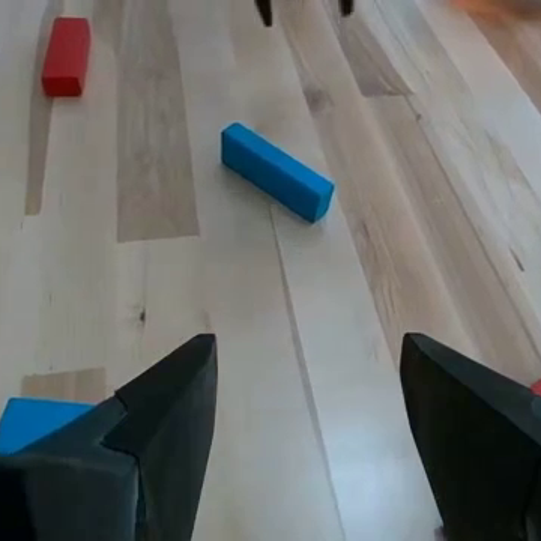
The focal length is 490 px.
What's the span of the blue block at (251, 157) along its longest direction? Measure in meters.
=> About 0.078 metres, I think.
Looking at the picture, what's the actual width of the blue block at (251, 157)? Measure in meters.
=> Somewhere near 0.026 metres.
